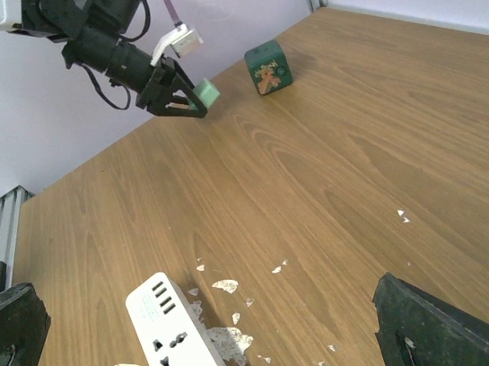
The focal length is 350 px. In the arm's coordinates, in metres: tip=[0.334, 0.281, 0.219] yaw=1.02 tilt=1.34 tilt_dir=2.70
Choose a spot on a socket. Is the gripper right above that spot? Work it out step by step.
Socket: at (184, 359)
Where the gripper would land: below the image
Error right in the image ~ -0.099 m
Error up in the image ~ 0.066 m
Image right, in the arm's axes = (cos(yaw), sin(yaw)) = (cos(1.02), sin(1.02)) = (0.523, 0.852)
Image up, in the arm's axes = (-sin(yaw), cos(yaw)) = (-0.852, 0.523)
Move = error right * image right + error up * image up = -0.099 * (0.523, 0.852) + 0.066 * (-0.852, 0.523) = (-0.108, -0.050) m
New position = tip + move = (0.334, 0.281) + (-0.108, -0.050) = (0.226, 0.231) m
Distance to move = sqrt((-0.108)**2 + (-0.050)**2) = 0.119 m
Lined up (within 0.02 m)? 0.119 >= 0.02, so no
